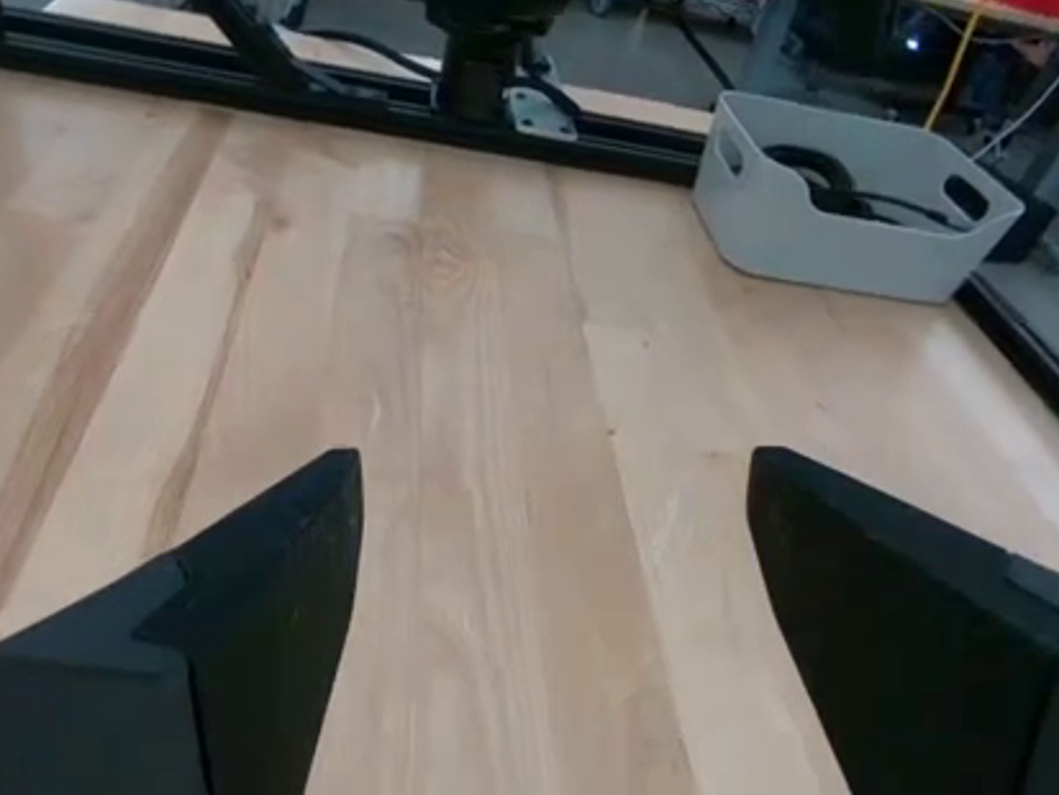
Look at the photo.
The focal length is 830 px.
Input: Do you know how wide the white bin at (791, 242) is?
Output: Roughly 198 millimetres.
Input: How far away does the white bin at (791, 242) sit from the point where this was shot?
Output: Close to 538 millimetres.
